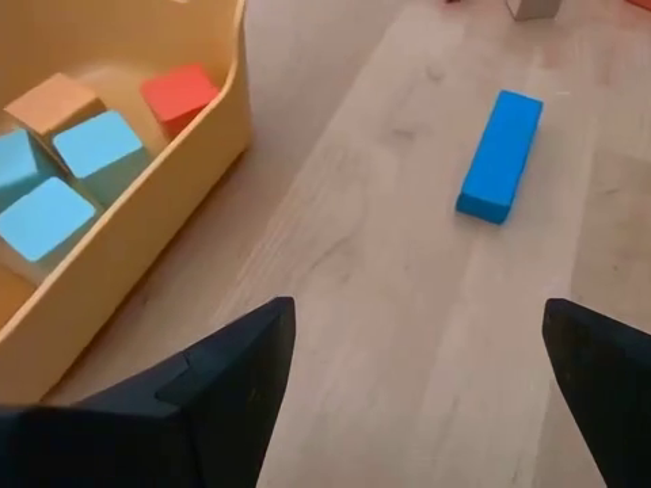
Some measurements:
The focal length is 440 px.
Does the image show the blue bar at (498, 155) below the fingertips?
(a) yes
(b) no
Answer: (b)
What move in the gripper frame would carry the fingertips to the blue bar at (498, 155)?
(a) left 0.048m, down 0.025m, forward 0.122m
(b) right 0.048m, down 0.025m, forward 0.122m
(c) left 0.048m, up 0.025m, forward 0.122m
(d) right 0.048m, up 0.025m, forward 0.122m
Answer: (d)
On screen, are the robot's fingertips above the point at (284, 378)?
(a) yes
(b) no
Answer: (a)
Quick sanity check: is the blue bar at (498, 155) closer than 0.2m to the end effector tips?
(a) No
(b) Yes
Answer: (b)
